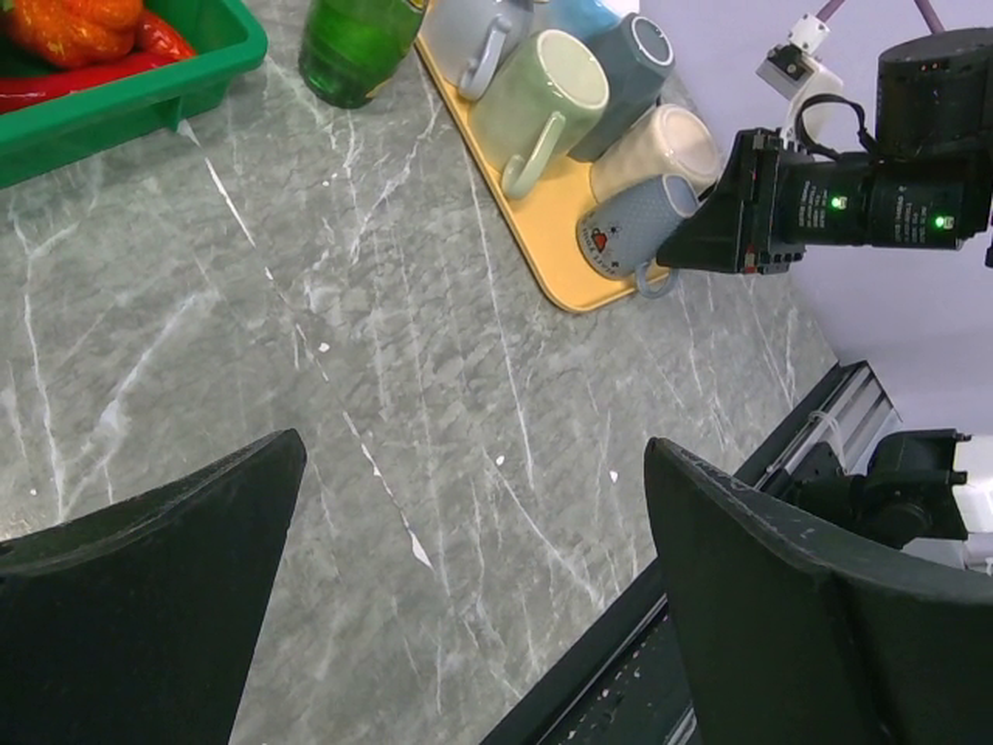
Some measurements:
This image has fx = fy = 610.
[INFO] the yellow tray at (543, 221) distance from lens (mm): 525
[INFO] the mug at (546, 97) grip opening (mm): 80
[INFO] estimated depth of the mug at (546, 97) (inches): 17.6
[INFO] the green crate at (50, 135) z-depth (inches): 11.0
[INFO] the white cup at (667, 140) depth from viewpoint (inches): 20.1
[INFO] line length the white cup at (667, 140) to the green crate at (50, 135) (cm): 43.1
